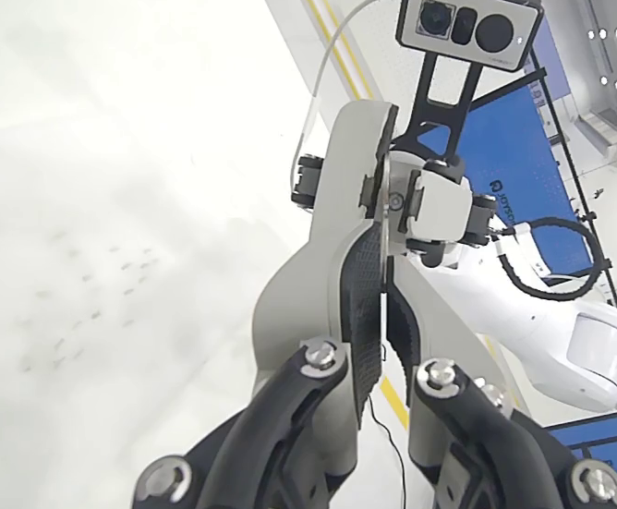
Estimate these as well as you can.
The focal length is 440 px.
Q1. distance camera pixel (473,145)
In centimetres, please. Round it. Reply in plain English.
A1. Relative to the camera, pixel (473,145) sits at a depth of 293 cm.

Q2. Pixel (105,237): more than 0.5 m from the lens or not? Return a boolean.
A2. False

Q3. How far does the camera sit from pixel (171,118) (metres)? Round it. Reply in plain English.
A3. From the viewpoint of this photo, pixel (171,118) is 0.43 m away.

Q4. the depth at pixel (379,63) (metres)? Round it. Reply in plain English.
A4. Pixel (379,63) appears at a camera distance of 3.08 m.

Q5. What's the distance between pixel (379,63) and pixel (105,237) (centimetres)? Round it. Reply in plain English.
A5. Pixel (379,63) and pixel (105,237) sit about 312 cm from each other.

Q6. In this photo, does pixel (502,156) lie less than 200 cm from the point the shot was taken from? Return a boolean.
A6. False

